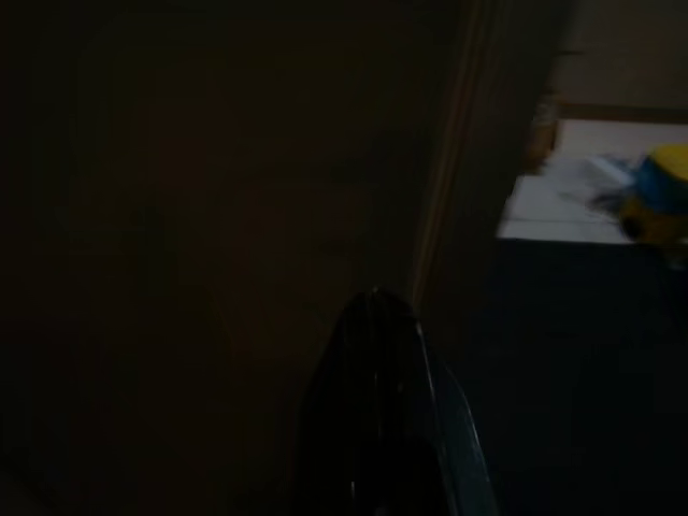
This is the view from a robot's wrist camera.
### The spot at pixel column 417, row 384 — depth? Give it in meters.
roughly 0.072 meters

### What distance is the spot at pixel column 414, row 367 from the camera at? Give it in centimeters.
roughly 7.5 centimeters

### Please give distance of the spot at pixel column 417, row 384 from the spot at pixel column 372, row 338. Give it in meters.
roughly 0.013 meters

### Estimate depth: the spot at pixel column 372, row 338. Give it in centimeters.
roughly 8.2 centimeters

